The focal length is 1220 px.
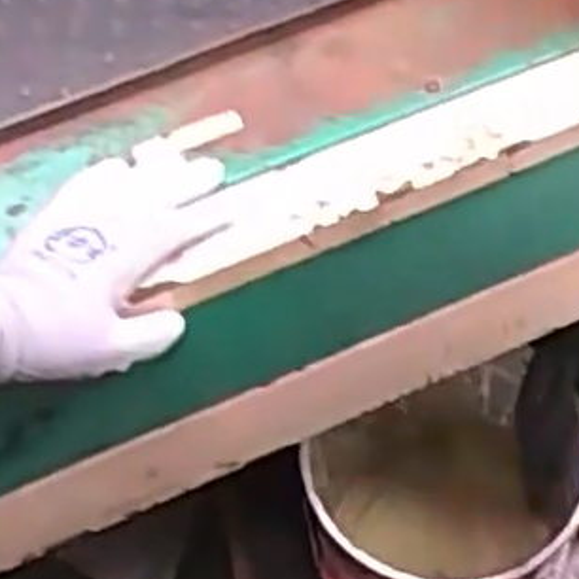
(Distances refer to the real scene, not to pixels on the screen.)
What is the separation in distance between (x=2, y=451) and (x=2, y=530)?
0.280 feet

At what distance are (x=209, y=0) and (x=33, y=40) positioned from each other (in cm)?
13.5

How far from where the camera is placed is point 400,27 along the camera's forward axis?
0.798m

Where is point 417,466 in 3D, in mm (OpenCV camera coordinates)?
(162, 223, 1592)

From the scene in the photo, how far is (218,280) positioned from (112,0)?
297 millimetres

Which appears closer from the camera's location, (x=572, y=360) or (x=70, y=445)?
(x=70, y=445)

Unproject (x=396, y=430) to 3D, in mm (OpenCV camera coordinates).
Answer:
(138, 180, 1605)

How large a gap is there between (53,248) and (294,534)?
0.994 meters

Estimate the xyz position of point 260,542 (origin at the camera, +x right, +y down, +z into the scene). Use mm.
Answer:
(-38, 318, 1589)

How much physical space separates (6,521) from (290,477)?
2.637 feet

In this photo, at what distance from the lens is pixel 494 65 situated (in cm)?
77.4

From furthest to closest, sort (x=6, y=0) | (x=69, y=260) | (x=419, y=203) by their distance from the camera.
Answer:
(x=6, y=0) → (x=419, y=203) → (x=69, y=260)

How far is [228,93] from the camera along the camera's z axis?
2.570ft

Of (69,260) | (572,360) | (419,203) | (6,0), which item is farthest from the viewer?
(572,360)

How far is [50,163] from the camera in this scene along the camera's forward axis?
77.2 cm

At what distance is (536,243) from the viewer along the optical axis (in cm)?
84.9

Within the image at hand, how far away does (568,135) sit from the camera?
0.761m

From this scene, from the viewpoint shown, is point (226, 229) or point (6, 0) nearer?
point (226, 229)

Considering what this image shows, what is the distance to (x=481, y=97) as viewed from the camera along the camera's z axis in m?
0.760

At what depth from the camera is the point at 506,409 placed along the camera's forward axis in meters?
1.540

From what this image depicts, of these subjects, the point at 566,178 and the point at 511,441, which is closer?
the point at 566,178

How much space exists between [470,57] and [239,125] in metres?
0.155

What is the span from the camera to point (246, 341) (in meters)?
0.782
